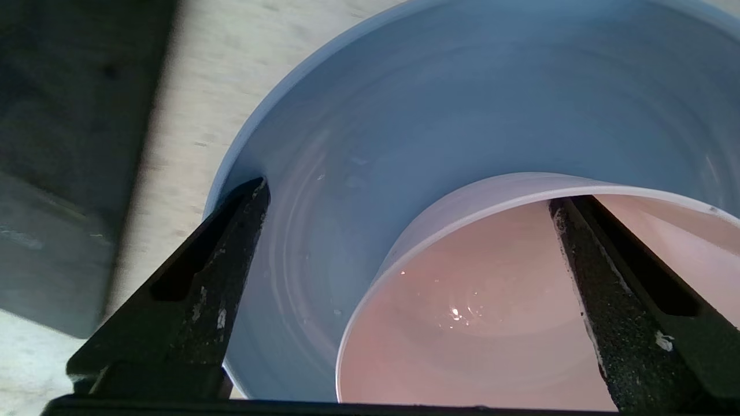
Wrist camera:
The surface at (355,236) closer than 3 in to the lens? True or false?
False
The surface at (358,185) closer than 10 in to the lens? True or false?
True
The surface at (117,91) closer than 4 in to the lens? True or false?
False
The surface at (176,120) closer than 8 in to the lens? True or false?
True
